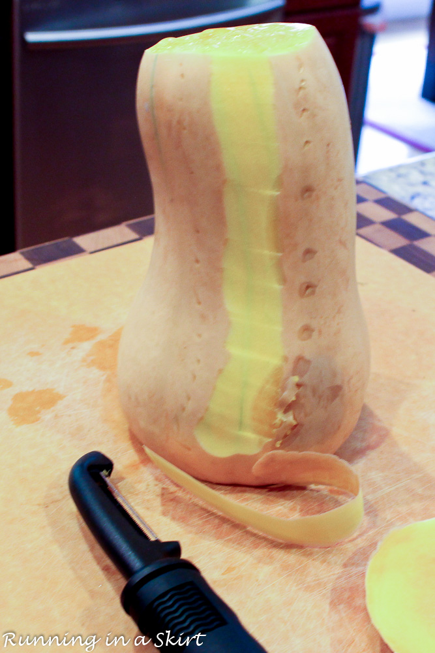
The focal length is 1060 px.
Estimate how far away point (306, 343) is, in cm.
48.7
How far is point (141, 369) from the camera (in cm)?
51.2
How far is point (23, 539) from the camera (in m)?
0.483
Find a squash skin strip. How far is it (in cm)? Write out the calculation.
Position in the image: (273, 525)
Edges: (146, 452), (353, 531)
Size in pixels = √((353 - 146)² + (531 - 452)²) = 222 px
True size ≈ 10.0 cm
Distance from the camera = focal length × true size / size in pixels = 1060 × 10.0 / 222 = 47.7 cm
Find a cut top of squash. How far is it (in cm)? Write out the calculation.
Position in the image: (242, 40)
Edges: (149, 49), (314, 33)
Size in pixels = √((314 - 149)² + (49 - 33)²) = 166 px
True size ≈ 7.2 cm
Distance from the camera = focal length × true size / size in pixels = 1060 × 7.2 / 166 = 46.0 cm
